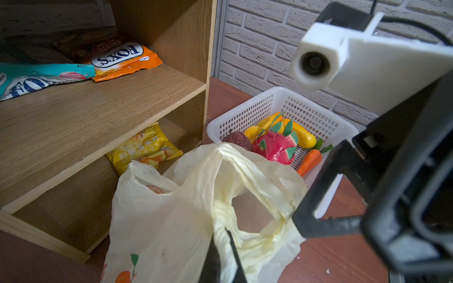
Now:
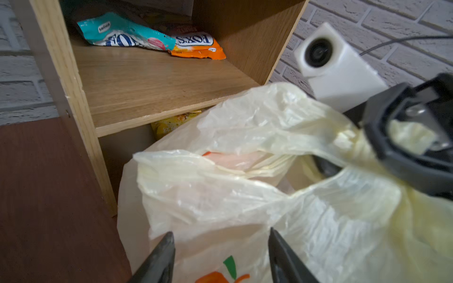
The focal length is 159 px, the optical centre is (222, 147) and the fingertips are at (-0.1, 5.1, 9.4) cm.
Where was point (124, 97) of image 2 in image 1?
[38, 156]
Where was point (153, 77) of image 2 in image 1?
[74, 118]
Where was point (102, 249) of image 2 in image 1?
out of view
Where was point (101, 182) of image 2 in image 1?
[48, 246]
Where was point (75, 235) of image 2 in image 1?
out of view
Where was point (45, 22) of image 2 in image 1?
out of view
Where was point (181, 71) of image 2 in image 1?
[109, 98]
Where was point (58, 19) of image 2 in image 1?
out of view
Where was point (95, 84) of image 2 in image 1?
[2, 151]
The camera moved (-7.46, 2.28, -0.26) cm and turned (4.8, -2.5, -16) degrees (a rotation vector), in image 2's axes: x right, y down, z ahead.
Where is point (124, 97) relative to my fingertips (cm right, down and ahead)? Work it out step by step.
In image 1: (38, 156)
Lens distortion: small
With the camera's turn undone = (38, 156) rotated by (-4.8, 2.5, 16) degrees = (57, 121)
Disparity in x = 57 - 124 = -67 px
Pixels from centre = 57 - 222 = -165 px
Depth = (focal length · move right - pixels from centre · move ahead) / disparity = (159 · (-7.46) - (-165) · (-0.26)) / (-67) = (-1186.14 - 42.9) / (-67) = -1229.04 / (-67) = 18.3 cm
Right of the camera ≈ -11.2 cm
Down from the camera ≈ -5.4 cm
Offset = (right, down, depth) - fingertips = (-11.2, -5.4, 18.3) - (-0.1, 5.1, 9.4) = (-11.1, -10.5, 8.9) cm
Between the fingers? no
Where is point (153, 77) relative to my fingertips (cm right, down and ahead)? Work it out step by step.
In image 1: (74, 118)
Lens distortion: small
With the camera's turn undone = (74, 118) rotated by (-4.8, 2.5, 16) degrees = (100, 96)
Disparity in x = 100 - 153 = -53 px
Pixels from centre = 100 - 222 = -122 px
Depth = (focal length · move right - pixels from centre · move ahead) / disparity = (159 · (-7.46) - (-122) · (-0.26)) / (-53) = (-1186.14 - 31.72) / (-53) = -1217.86 / (-53) = 23.0 cm
Right of the camera ≈ -9.9 cm
Down from the camera ≈ -9.4 cm
Offset = (right, down, depth) - fingertips = (-9.9, -9.4, 23.0) - (-0.1, 5.1, 9.4) = (-9.8, -14.5, 13.6) cm
Between the fingers? no
